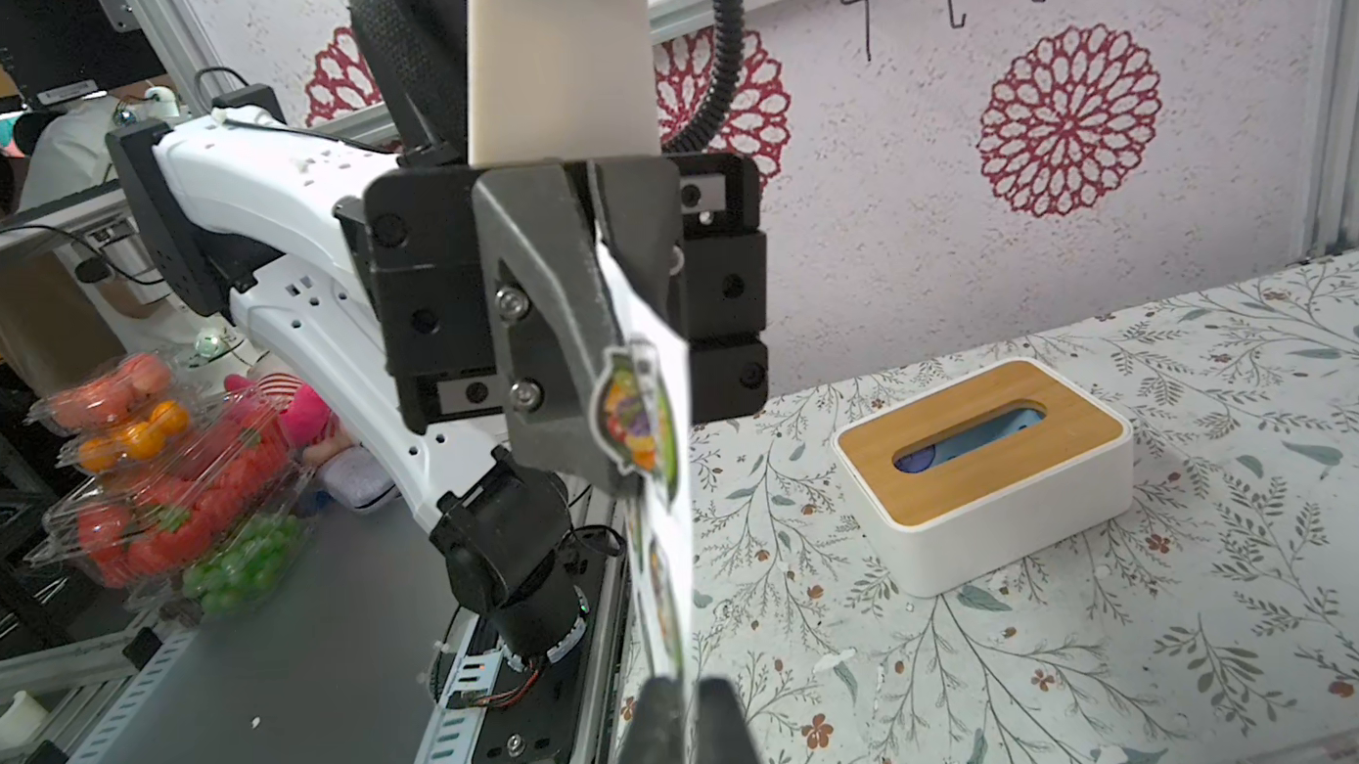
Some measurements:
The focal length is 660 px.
[request] How long is it, the wooden lid at (982, 462) in mm? Answer in JSON.
[reply] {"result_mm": 170}
[request] Depth to the wooden lid at (982, 462), please. Report lengths in mm. Answer in JSON.
[reply] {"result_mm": 459}
